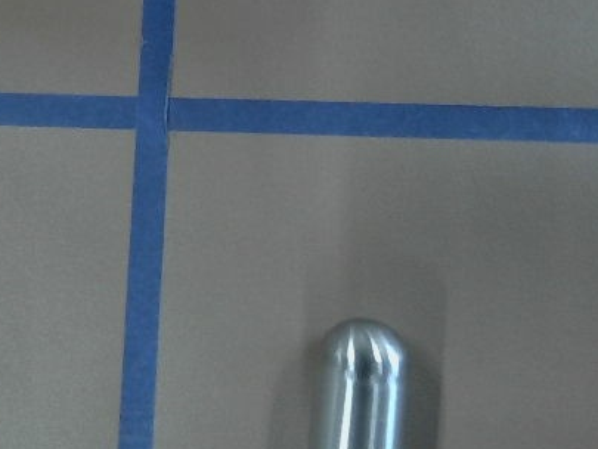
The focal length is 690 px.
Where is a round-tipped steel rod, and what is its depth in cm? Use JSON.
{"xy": [363, 418], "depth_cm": 17.4}
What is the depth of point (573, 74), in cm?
19.3
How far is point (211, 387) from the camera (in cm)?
19.4
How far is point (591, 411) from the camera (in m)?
0.186
